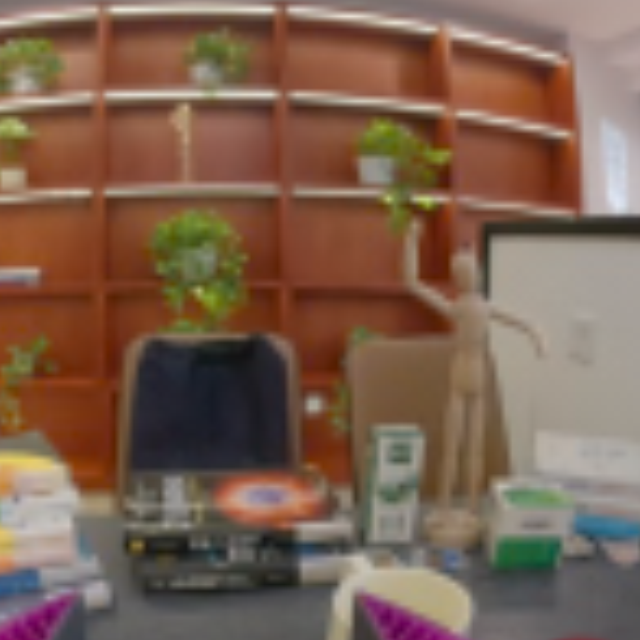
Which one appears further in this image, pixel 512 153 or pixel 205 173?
pixel 512 153

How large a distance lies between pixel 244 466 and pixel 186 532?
23.23 inches

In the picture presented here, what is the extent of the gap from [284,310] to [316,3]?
1.514 m

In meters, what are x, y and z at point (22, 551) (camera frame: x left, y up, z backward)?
(0.263, -0.208, -0.435)

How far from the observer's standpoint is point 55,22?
2194mm

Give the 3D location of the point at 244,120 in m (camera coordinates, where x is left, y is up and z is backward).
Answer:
(0.314, 0.923, -2.513)

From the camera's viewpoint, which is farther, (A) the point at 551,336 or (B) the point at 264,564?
(A) the point at 551,336

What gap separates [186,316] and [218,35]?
1276 mm

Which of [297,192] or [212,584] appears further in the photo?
[297,192]

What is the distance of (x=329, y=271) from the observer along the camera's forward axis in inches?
105.34

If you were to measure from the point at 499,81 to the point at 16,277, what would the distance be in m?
2.629

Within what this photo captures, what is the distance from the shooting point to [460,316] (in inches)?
23.72

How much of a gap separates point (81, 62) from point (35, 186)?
63.9 cm

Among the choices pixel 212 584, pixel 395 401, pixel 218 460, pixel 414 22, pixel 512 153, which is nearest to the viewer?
pixel 212 584

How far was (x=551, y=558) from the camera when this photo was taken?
55.2 cm

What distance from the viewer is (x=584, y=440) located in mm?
735

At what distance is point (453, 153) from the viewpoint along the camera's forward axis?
8.338ft

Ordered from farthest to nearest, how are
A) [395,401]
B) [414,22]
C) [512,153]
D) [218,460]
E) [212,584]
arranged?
[512,153] > [414,22] > [395,401] > [218,460] > [212,584]

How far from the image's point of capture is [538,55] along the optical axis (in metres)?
2.640

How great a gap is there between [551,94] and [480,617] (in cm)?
301.2

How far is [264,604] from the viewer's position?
1.596 feet

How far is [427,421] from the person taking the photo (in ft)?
4.249

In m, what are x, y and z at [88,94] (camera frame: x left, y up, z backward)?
(0.959, 1.012, -2.212)
